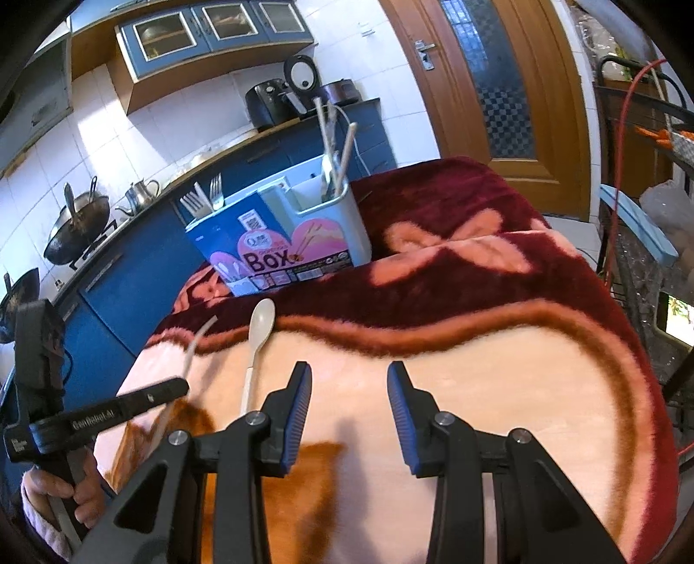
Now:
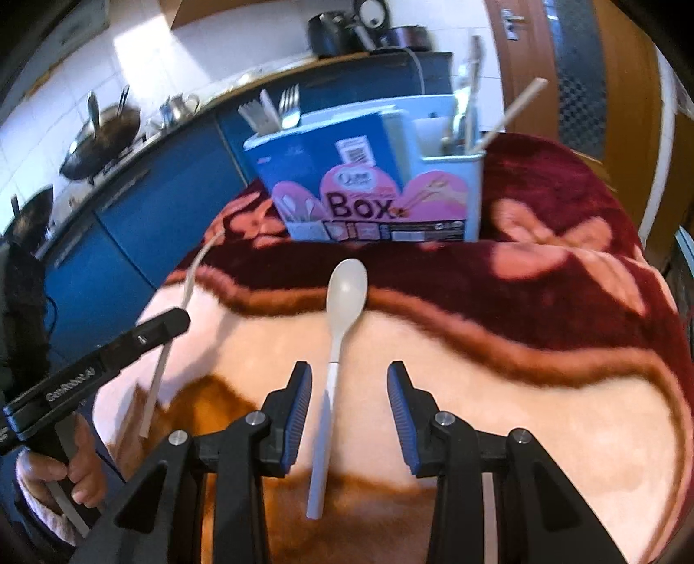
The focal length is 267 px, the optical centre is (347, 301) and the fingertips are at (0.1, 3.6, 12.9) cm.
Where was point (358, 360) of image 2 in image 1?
[269, 366]
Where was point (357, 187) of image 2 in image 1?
[261, 246]
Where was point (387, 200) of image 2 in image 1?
[284, 251]
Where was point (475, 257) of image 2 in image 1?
[357, 275]
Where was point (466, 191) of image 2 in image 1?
[338, 228]
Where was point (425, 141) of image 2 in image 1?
[307, 197]
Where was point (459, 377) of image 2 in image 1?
[336, 363]
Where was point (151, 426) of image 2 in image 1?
[139, 447]
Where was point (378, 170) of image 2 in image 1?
[269, 231]
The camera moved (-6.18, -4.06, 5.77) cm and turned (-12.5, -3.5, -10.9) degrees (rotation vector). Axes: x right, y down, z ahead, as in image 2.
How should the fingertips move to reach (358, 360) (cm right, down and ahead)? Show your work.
In image 1: (269, 366)
Lens distortion: too large to triangulate
Depth by eye ≈ 15.6 cm
Right of the camera = (x - centre x) * depth / focal length = (358 - 347) * 15.6 / 267 = 0.6 cm
Down from the camera = (y - centre y) * depth / focal length = (360 - 301) * 15.6 / 267 = 3.4 cm
Offset = (right, down, depth) - fingertips = (0.6, 3.4, 15.6) - (0.1, 3.6, 12.9) = (0.5, -0.2, 2.7) cm
Between the fingers? no
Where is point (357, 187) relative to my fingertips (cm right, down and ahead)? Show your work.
In image 1: (261, 246)
Lens distortion: too large to triangulate
Depth by eye ≈ 18.0 cm
Right of the camera ≈ 0.7 cm
Down from the camera ≈ -8.2 cm
Offset = (right, down, depth) - fingertips = (0.7, -8.2, 18.0) - (0.1, 3.6, 12.9) = (0.6, -11.8, 5.1) cm
Between the fingers? no
